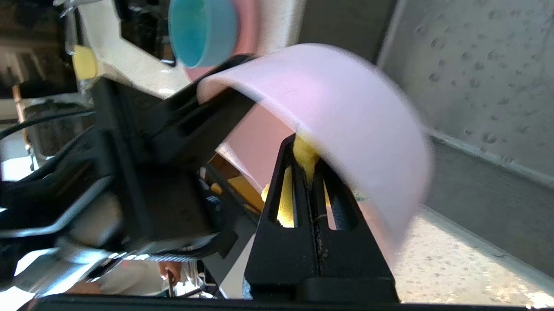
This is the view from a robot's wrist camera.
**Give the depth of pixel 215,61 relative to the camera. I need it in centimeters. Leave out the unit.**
37.7

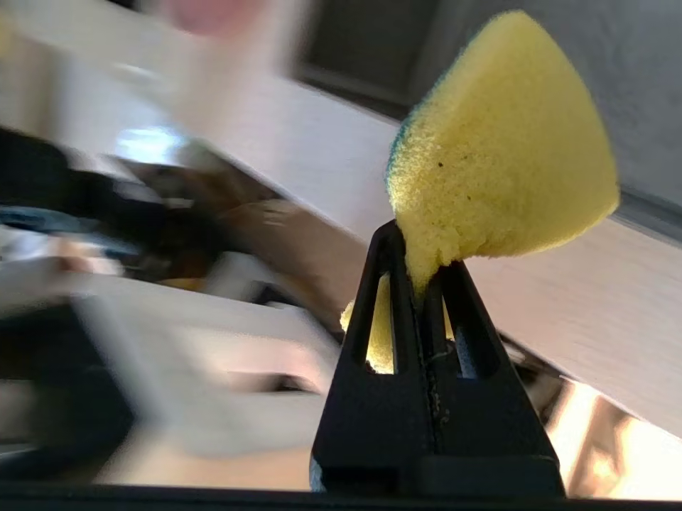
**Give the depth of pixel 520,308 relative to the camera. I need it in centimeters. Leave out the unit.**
30.2

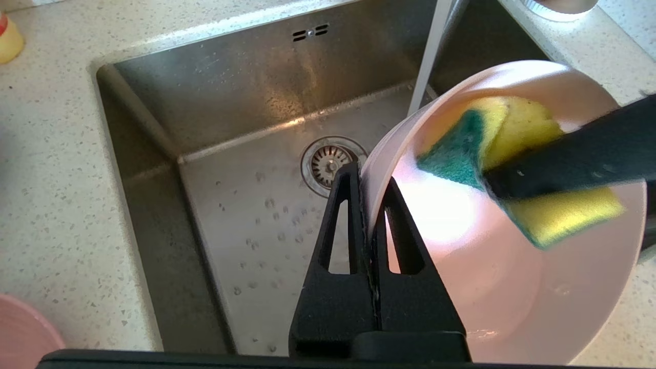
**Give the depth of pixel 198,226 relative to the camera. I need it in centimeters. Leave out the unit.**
50.3

